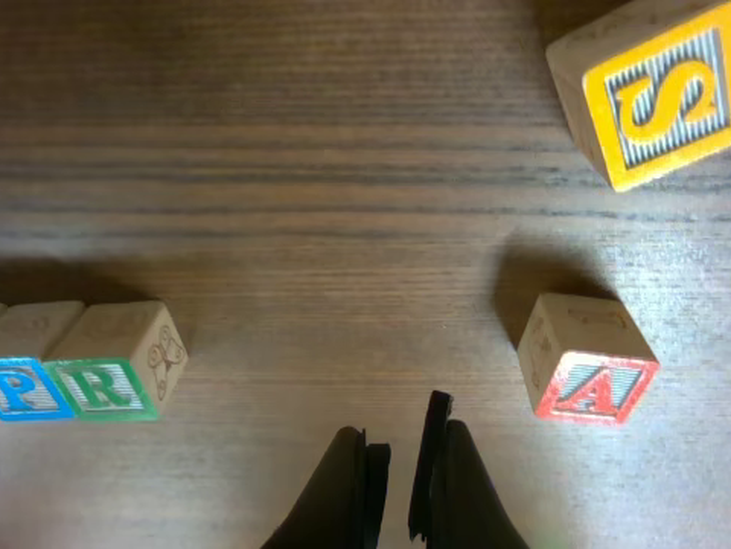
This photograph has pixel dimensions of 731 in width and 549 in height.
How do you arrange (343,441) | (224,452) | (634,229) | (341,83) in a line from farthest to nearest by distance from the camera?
(224,452)
(634,229)
(341,83)
(343,441)

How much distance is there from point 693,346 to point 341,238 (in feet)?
0.447

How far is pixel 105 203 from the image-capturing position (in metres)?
0.158

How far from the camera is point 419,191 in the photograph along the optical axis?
0.151 meters

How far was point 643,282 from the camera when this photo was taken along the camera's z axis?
0.166m

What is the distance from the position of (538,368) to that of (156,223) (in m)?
0.134

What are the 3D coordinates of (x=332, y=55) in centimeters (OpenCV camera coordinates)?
(-0.9, -5.8, 13.0)

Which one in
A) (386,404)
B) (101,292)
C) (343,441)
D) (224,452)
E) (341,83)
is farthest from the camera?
(224,452)

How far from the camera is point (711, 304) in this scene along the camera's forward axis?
0.556 feet

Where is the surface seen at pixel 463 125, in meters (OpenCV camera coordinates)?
(0.028, -0.042, 0.139)

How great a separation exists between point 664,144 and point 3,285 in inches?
8.39

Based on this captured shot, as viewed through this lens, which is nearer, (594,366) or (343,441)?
(343,441)

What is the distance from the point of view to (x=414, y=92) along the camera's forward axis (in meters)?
0.134

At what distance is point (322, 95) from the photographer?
13.6 cm

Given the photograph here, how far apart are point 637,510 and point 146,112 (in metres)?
0.275

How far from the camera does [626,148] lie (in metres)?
0.109

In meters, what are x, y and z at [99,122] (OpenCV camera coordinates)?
(-0.077, -0.044, 0.143)

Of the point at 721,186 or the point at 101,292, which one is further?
the point at 101,292

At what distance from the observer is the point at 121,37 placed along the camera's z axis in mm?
130

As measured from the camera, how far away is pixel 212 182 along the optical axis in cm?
15.2

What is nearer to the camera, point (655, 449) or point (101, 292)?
point (101, 292)

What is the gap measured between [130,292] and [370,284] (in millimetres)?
87

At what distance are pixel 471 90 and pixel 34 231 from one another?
0.148m
